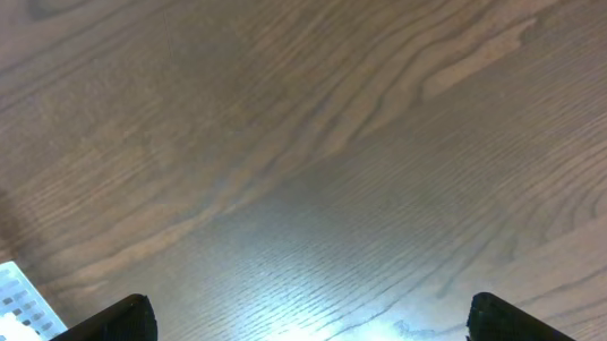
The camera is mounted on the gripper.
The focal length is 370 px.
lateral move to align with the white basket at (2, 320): Left 27.4 cm
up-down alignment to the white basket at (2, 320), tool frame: Down 17.3 cm
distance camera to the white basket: 32.8 cm
